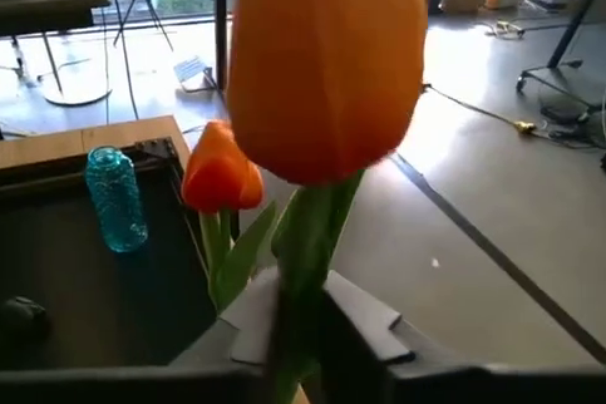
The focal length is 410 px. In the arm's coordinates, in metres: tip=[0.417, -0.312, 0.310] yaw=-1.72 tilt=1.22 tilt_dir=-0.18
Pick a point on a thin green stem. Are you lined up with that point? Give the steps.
Thin green stem: pixel (313, 246)
Going straight down, the gripper lands at: (304, 284)
Error right in the picture ~ -0.002 m
Error up in the picture ~ -0.008 m, after correcting for the viewing angle (in raw pixels, the point is above the landing spot)
Picture right, in the arm's axes = (cos(yaw), sin(yaw)) = (cos(-1.72), sin(-1.72)) = (-0.149, -0.989)
Picture up, in the arm's axes = (-sin(yaw), cos(yaw)) = (0.989, -0.149)
Move = error right * picture right + error up * picture up = -0.002 * (-0.149, -0.989) + (-0.008) * (0.989, -0.149) = (-0.008, 0.003) m
Goal = tip + move = (0.417, -0.312) + (-0.008, 0.003) = (0.409, -0.309) m
Length of the move = sqrt((-0.008)**2 + 0.003**2) = 0.009 m
Lined up (within 0.02 m)? 0.009 < 0.02, so yes
